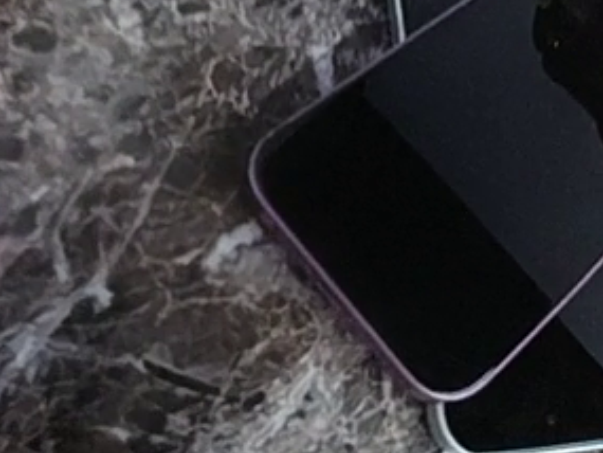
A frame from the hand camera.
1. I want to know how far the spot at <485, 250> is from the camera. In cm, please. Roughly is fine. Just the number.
16
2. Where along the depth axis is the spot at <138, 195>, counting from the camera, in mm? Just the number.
155
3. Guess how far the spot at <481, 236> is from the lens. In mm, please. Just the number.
157
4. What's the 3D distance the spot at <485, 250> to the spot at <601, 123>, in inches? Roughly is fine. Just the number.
2
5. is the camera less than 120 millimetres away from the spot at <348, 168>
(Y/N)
N.
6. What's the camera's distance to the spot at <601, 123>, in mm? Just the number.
173
